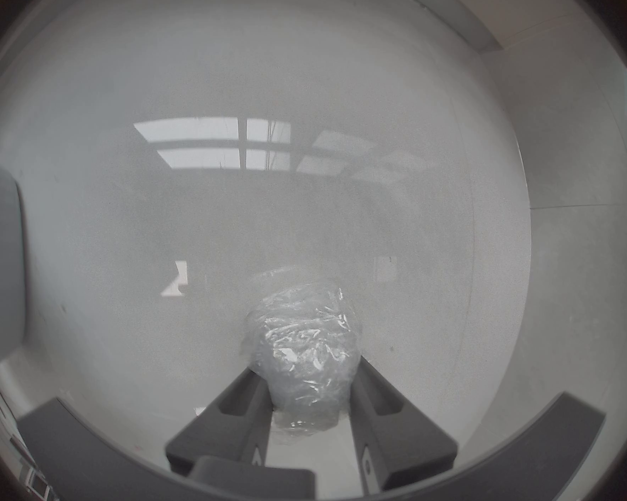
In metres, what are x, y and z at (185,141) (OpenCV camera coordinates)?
(-0.086, -0.075, 0.097)

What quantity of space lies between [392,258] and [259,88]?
172 millimetres

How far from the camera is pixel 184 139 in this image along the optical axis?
0.315 ft

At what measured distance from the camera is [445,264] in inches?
6.71

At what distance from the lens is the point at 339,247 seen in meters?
0.13

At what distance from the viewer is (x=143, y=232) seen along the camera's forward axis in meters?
0.09

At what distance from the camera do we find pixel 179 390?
9.0cm

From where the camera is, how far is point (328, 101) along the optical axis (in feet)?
0.43

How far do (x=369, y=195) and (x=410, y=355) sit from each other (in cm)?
15.2

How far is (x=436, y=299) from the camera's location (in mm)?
162

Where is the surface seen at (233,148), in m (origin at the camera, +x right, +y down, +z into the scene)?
(-0.053, -0.069, 0.107)

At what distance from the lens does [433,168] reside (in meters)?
0.17

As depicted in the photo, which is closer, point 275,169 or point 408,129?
point 275,169

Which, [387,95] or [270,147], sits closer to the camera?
[270,147]

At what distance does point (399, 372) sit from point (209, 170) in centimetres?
22.7

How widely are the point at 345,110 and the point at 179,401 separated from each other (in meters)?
0.27

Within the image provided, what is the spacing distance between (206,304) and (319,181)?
4.43 inches

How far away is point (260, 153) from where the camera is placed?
0.371 ft

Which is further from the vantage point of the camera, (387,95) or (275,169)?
(387,95)

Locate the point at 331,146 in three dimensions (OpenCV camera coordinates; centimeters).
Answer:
(1.5, -8.0, 13.0)

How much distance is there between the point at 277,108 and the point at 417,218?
15.2cm
